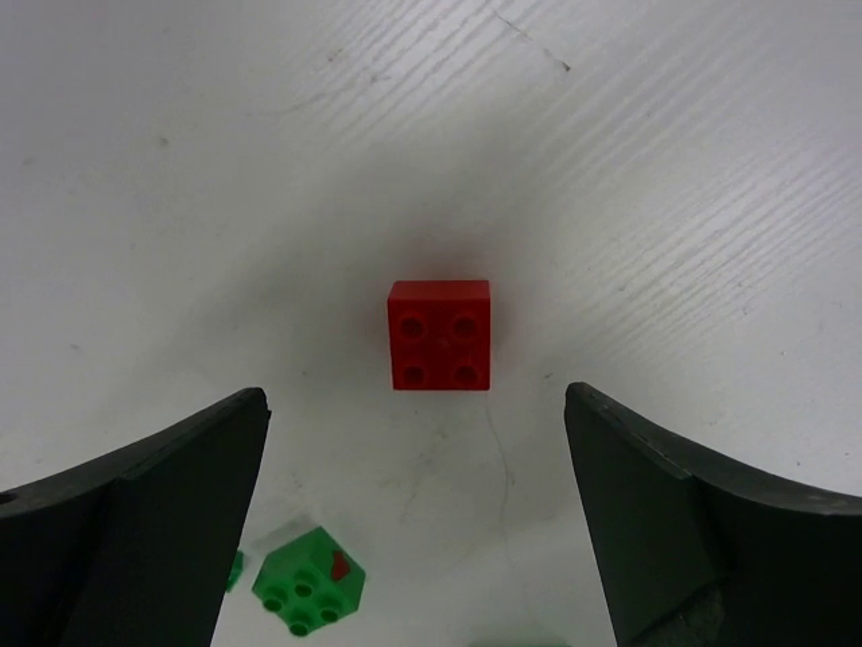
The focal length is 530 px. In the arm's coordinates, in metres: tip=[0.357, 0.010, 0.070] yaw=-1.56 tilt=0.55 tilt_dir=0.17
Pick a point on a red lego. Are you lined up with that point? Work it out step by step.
Red lego: pixel (438, 317)
Going straight down, the gripper lands at: (423, 367)
Offset right in the image ≈ 0.005 m
Offset up in the image ≈ 0.017 m
Image right, in the arm's axes = (cos(yaw), sin(yaw)) = (cos(-1.56), sin(-1.56)) = (0.011, -1.000)
Image up, in the arm's axes = (-sin(yaw), cos(yaw)) = (1.000, 0.011)
Move = offset right × image right + offset up × image up = 0.005 × (0.011, -1.000) + 0.017 × (1.000, 0.011) = (0.017, -0.005) m
Goal = tip + move = (0.357, 0.010) + (0.017, -0.005) = (0.374, 0.005) m
Length of the move = √(0.017² + (-0.005)²) = 0.018 m
Lined up (within 0.02 m)? 0.018 < 0.02, so yes
